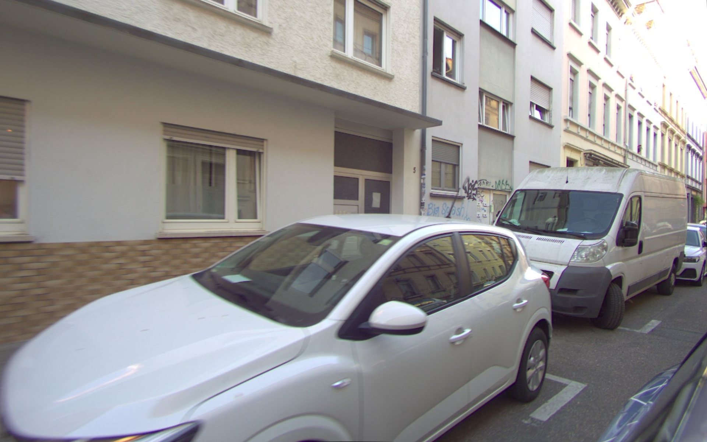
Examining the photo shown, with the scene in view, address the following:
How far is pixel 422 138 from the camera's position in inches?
319

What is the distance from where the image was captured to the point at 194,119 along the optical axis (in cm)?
494

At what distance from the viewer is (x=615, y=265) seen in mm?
5159

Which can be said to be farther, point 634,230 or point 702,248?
point 702,248

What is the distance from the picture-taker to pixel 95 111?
4.23 metres

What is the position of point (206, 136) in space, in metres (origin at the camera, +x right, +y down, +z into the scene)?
(-1.98, -1.08, 5.08)

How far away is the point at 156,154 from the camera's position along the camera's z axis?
4.67m

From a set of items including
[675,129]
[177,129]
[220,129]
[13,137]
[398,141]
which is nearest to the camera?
[13,137]

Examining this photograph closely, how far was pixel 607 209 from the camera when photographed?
6507mm

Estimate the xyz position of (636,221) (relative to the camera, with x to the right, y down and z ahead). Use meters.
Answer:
(4.26, 0.06, 5.41)

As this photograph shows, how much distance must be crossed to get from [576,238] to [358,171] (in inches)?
154

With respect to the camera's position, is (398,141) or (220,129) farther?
(398,141)

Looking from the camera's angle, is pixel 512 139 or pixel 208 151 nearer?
pixel 208 151

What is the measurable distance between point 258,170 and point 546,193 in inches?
221

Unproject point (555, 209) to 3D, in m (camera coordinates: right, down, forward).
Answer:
(4.03, -0.13, 7.14)

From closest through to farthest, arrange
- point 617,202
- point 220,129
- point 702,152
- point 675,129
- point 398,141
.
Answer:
point 220,129
point 617,202
point 398,141
point 675,129
point 702,152

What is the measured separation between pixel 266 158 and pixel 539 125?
33.1ft

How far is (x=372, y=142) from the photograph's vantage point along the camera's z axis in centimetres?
758

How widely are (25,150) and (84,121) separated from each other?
0.63 m

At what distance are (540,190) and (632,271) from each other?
206cm

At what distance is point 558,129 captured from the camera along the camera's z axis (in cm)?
1305

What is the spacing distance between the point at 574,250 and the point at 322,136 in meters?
4.27

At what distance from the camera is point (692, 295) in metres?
7.54
